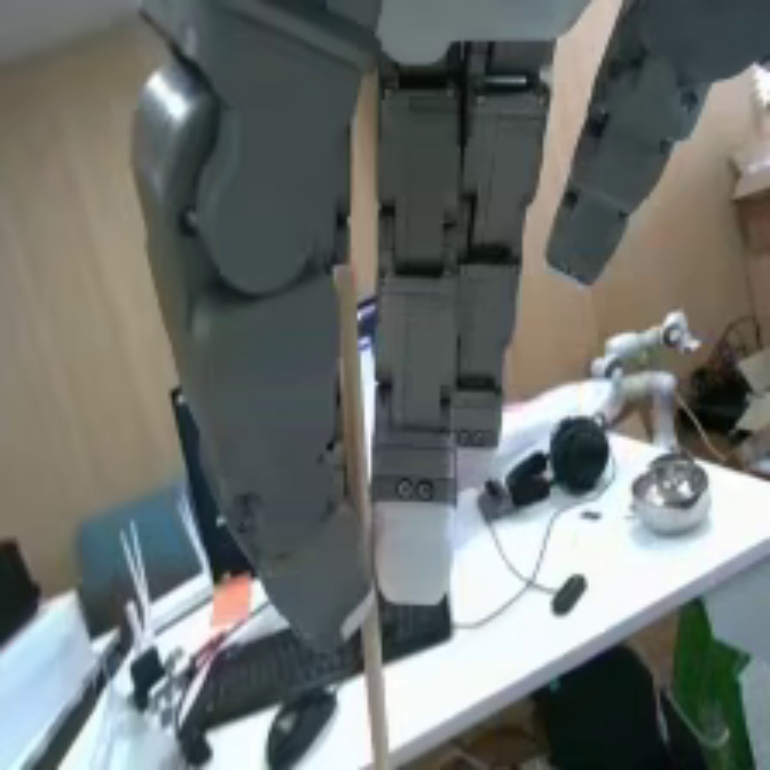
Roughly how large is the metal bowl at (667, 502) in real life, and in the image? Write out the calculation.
Actual span: about 11.7 cm
Edges: (647, 523), (700, 469)
Span in the image = sqrt((700 - 647)^2 + (523 - 469)^2) = 76 px
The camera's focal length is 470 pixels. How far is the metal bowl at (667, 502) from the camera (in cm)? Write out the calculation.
Distance from the camera = focal length * actual span / span in the image = 470 * 11.7 / 76 = 72.4 cm
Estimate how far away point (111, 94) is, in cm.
231.4
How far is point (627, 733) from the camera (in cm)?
78.5
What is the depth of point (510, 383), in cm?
259.3
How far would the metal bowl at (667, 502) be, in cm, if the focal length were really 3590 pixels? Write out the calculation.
Distance from the camera = focal length * actual span / span in the image = 3590 * 11.7 / 76 = 552.7 cm
